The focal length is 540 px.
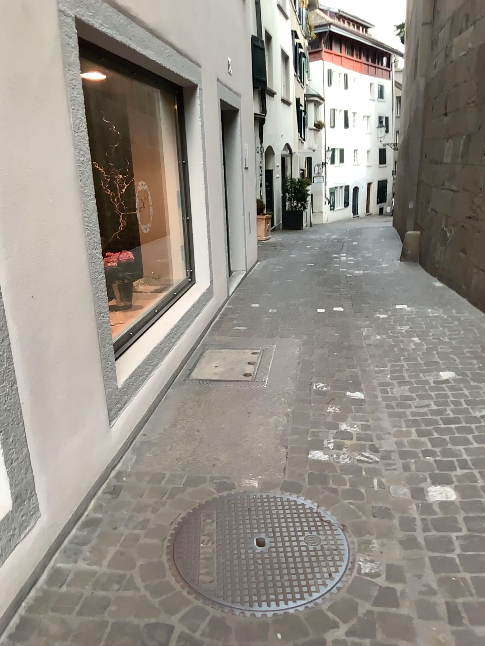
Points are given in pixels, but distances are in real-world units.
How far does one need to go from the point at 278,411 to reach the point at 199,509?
105 cm

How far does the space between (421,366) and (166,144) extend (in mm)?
2708

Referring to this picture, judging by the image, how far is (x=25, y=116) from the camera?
6.15ft

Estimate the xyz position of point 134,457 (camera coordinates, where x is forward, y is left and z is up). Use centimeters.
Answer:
(275, 56, -70)

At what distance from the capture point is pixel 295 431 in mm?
3014

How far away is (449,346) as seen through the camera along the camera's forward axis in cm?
419

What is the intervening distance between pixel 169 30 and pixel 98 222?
5.34 feet

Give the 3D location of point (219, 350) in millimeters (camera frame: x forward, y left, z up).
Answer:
(4293, 190, -237)

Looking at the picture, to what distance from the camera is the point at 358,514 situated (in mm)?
2289

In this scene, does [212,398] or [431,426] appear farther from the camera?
[212,398]

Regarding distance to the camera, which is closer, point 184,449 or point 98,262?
point 98,262

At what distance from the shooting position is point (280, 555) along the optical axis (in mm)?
2057

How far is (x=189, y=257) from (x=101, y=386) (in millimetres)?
2516

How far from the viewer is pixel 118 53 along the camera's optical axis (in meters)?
2.94

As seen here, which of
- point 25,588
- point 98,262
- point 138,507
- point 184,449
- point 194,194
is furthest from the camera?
point 194,194

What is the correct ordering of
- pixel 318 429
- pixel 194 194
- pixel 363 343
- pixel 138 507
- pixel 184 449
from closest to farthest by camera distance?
pixel 138 507
pixel 184 449
pixel 318 429
pixel 363 343
pixel 194 194

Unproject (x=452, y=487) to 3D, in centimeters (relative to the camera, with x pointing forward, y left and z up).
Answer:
(243, -94, -75)

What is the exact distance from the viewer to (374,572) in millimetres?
1970

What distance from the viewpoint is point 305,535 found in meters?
2.17

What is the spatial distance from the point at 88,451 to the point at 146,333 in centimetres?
122

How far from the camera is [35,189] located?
6.38 feet

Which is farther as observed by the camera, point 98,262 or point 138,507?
point 98,262

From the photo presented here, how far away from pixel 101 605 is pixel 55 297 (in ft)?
3.70
